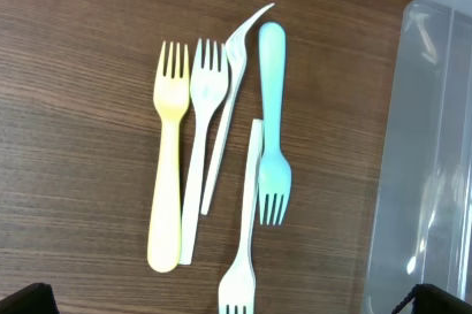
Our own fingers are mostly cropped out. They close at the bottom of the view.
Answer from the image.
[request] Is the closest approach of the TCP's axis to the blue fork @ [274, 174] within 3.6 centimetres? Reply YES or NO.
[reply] NO
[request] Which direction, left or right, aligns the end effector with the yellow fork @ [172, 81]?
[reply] Aligning the TCP with the yellow fork @ [172, 81] requires a shift to the left.
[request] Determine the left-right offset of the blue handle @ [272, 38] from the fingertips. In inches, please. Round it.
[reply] Taken left-right from the claw, the blue handle @ [272, 38] is located 1 inch to the right.
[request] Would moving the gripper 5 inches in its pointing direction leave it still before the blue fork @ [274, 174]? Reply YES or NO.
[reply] YES
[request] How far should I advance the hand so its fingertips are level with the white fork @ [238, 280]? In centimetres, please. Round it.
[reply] Along the tool axis, the white fork @ [238, 280] sits beyond the tool tip by 13 centimetres.
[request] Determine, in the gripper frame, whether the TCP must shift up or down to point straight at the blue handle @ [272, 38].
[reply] For pointing at the blue handle @ [272, 38], the required vertical shift in the gripper frame is up.
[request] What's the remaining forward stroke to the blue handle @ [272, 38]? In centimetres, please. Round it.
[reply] In the gripper's forward direction, the gap from the tips to the blue handle @ [272, 38] measures 24 centimetres.
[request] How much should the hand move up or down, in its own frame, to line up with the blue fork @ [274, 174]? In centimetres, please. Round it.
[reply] The up/down offset of the blue fork @ [274, 174] from the tool axis, in the gripper's own frame, is 5 centimetres down.
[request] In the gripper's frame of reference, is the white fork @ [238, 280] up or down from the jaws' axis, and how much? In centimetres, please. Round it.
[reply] The up/down move of the end effector in its own frame that lines it up with the white fork @ [238, 280] is 11 centimetres down.
